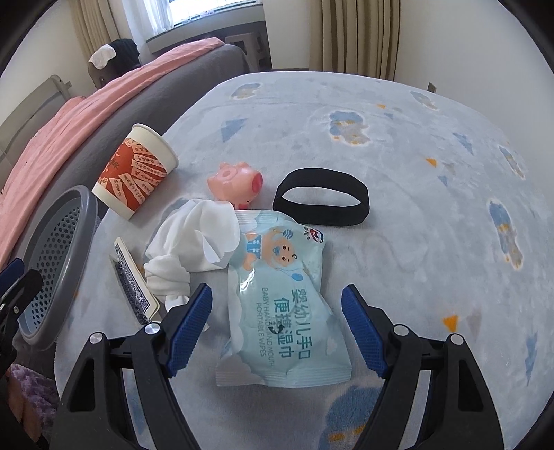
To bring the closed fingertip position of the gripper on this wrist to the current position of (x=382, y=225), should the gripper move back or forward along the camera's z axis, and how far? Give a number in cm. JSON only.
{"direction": "forward", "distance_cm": 2.3}

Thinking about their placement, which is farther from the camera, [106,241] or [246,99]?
[246,99]

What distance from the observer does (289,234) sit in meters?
0.129

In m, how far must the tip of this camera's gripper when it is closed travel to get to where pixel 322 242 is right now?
0.041

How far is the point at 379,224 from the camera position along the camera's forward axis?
0.500 ft

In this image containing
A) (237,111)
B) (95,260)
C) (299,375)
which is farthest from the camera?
(237,111)

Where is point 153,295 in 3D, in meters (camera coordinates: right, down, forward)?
(-0.085, 0.043, 0.123)

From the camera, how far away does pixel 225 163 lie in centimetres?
17.0

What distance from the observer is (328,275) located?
5.38 inches

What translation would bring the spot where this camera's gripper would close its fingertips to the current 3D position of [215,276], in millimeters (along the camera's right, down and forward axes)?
(-45, -5, 15)

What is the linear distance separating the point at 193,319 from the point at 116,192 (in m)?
0.145

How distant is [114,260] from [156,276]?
0.083 meters

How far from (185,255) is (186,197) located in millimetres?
78

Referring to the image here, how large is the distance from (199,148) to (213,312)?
19.3 cm

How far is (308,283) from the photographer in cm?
11.2

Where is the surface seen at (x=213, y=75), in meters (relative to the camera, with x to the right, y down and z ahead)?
(-0.250, -0.613, 0.640)

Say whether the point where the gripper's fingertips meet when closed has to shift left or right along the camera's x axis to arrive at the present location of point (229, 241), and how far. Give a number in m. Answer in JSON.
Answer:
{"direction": "left", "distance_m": 0.029}

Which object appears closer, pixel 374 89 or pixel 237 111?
pixel 237 111

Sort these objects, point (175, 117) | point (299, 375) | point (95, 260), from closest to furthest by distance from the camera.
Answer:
point (299, 375), point (95, 260), point (175, 117)

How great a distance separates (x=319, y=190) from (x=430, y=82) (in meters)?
1.196

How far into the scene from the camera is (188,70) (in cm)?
53.2

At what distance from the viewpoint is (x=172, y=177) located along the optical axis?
21.0 centimetres

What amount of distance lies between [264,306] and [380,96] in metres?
0.370

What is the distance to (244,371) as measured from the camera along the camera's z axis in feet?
0.319

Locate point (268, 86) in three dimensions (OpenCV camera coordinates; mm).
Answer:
(-16, -268, 324)

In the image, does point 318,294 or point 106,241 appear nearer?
point 318,294

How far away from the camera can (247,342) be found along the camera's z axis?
9.5 cm
